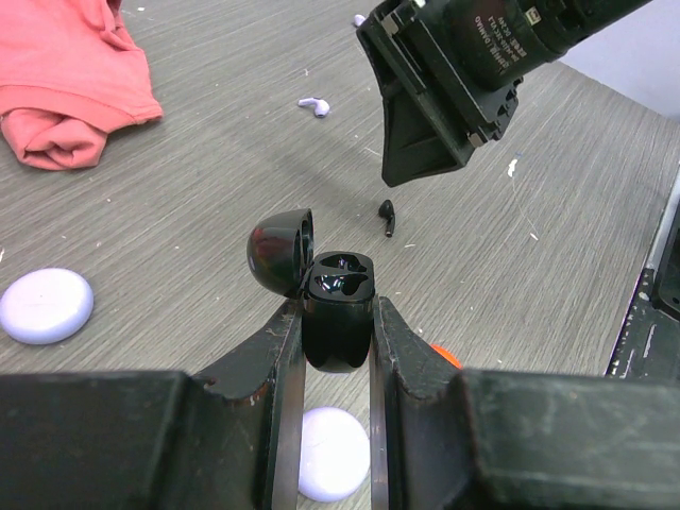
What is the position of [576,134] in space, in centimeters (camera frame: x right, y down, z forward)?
(28.1, -14.6, 49.1)

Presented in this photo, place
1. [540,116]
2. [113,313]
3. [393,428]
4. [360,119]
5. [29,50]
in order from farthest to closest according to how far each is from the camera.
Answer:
[540,116]
[360,119]
[29,50]
[113,313]
[393,428]

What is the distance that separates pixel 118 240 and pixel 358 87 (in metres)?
0.301

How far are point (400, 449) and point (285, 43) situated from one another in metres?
0.513

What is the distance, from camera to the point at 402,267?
0.332 metres

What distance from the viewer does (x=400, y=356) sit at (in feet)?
0.298

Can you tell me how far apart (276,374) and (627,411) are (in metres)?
0.060

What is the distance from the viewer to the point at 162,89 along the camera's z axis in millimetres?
402

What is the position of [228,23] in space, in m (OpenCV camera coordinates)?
(-0.132, -0.276, 0.490)

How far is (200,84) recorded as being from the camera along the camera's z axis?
0.416m

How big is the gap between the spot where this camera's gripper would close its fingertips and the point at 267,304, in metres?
0.152

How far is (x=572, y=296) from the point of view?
346 millimetres

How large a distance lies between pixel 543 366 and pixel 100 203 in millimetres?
354

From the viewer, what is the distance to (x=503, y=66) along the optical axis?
0.212 metres

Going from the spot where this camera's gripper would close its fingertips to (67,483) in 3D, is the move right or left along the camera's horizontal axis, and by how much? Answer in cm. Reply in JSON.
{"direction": "left", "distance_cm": 1.7}

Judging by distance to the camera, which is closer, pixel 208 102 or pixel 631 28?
pixel 208 102

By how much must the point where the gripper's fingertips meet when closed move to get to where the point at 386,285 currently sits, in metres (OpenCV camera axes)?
(0.037, 0.005, 0.170)

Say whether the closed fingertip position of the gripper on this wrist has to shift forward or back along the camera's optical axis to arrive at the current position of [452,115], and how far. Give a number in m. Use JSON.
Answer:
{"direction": "forward", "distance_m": 0.092}

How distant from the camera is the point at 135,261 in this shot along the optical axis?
29.2 cm

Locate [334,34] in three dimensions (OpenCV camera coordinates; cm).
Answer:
(-0.8, -27.9, 52.0)

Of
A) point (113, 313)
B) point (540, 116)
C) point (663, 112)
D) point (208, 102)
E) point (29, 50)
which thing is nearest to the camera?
point (113, 313)

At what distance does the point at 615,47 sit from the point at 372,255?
0.537 m

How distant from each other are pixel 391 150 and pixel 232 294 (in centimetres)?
15.0

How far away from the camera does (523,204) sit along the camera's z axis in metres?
0.401

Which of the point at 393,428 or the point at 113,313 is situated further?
the point at 113,313

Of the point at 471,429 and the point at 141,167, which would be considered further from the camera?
the point at 141,167

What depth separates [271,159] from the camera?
0.374 m
